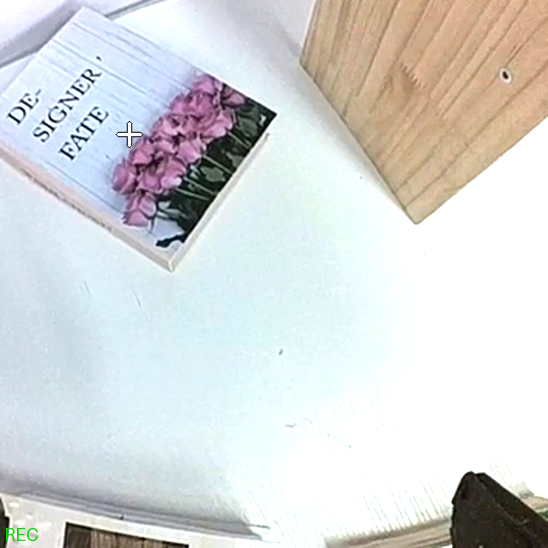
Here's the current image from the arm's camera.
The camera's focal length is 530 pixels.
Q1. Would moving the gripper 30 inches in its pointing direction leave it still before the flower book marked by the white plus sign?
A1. Nope

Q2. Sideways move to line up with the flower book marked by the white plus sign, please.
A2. Left: 3.5 inches

